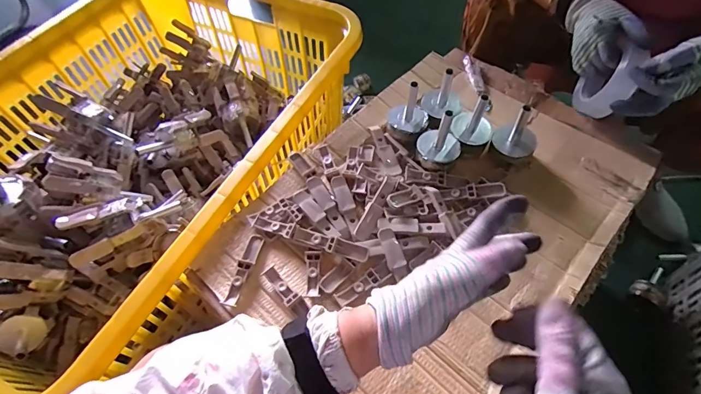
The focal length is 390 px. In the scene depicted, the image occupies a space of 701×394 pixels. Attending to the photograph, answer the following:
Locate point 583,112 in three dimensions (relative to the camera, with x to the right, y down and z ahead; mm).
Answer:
(368, -134, 612)

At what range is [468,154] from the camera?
58.9cm

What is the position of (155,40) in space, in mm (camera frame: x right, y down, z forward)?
(-502, -403, 1000)

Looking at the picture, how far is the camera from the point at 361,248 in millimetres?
491

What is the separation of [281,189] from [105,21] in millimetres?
684

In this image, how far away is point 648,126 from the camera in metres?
0.848

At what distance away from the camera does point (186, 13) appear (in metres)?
0.983

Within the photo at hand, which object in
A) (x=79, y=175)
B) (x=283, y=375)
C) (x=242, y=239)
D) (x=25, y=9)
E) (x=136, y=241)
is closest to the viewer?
(x=283, y=375)

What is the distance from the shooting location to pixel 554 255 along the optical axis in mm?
512

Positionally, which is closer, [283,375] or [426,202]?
[283,375]

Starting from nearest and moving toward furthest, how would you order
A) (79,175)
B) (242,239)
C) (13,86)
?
(242,239)
(79,175)
(13,86)

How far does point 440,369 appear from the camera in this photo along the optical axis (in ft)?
1.428

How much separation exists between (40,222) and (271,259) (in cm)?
40.6

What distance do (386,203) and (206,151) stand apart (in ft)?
1.464

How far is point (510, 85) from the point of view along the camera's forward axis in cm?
67.2

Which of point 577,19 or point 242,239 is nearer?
point 242,239

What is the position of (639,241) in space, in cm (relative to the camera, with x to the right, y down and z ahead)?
(66.9, 10.3, 90.0)

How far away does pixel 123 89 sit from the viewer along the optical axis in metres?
0.851

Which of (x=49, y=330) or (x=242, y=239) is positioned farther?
(x=49, y=330)

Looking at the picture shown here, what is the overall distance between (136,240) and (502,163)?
56.4 cm

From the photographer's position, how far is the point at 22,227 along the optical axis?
1.946ft

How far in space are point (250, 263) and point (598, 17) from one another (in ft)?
1.991

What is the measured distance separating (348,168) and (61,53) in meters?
0.722
